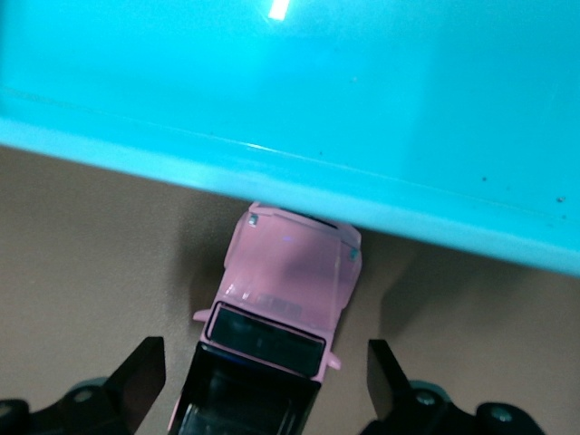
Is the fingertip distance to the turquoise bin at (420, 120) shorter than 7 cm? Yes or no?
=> No
